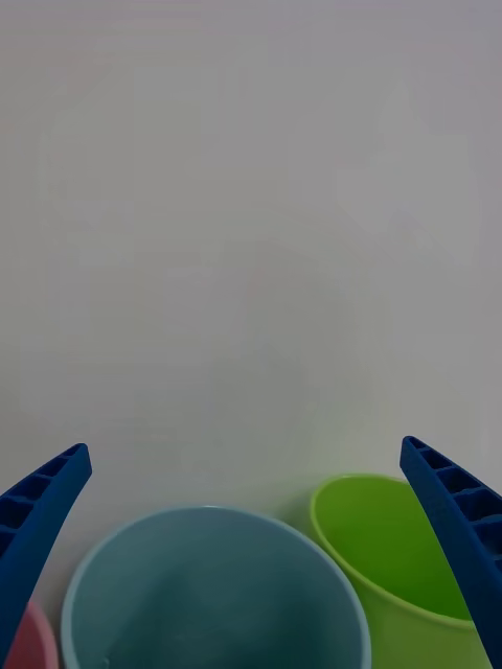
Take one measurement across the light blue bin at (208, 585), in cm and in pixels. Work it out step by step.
Real span ≈ 16.5 cm
Edge pixels: (69, 587), (351, 587)
Span in the image = 351 - 69 = 282 px
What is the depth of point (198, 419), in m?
0.30
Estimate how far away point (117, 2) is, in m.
0.22
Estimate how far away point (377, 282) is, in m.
0.35
